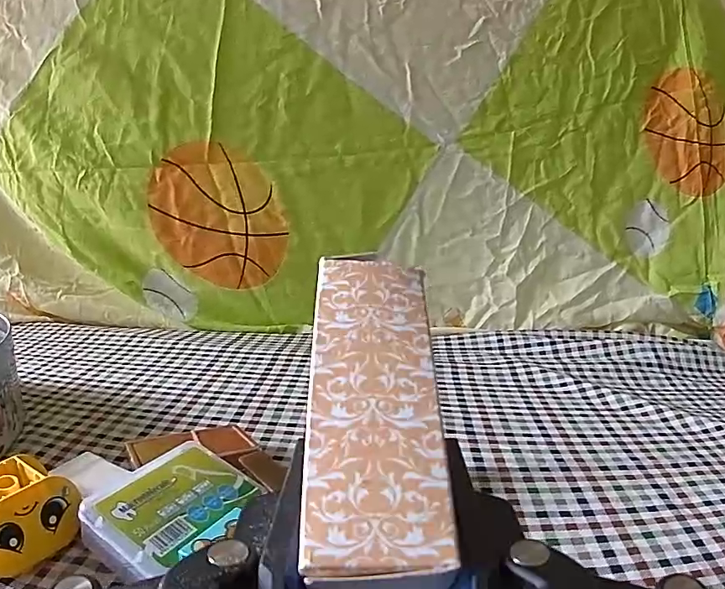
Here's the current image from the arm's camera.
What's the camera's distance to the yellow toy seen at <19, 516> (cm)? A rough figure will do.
~17 cm

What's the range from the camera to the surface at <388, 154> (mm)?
~522 mm

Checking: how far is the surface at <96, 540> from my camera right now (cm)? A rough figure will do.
~17 cm

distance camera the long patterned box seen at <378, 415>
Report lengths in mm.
~93 mm

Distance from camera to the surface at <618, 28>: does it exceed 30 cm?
yes

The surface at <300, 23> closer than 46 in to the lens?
yes

